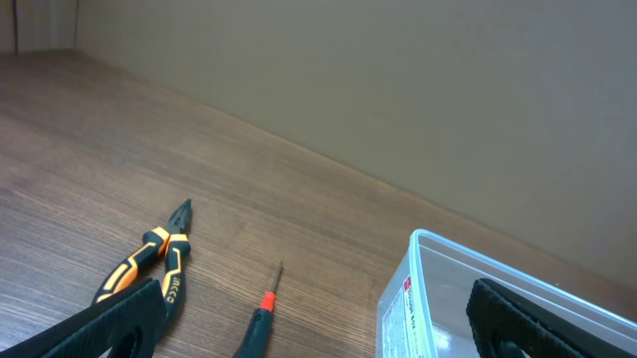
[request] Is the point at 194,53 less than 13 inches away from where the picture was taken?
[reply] No
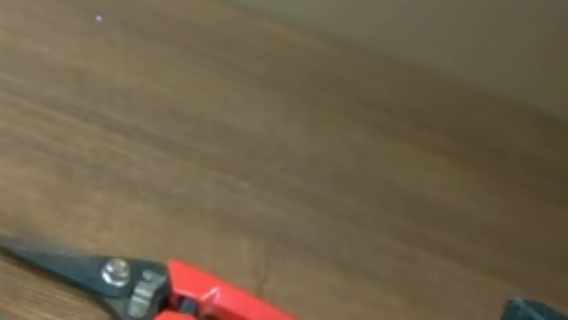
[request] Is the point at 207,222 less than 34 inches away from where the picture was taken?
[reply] Yes
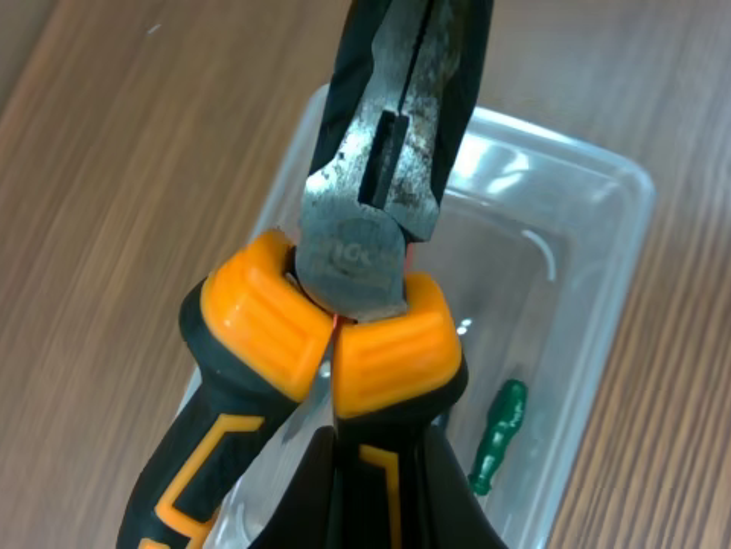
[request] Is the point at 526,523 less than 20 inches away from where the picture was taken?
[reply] Yes
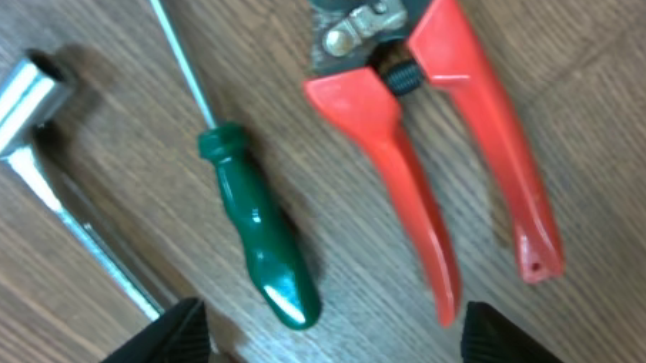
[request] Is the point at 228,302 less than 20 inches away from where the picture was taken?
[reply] Yes
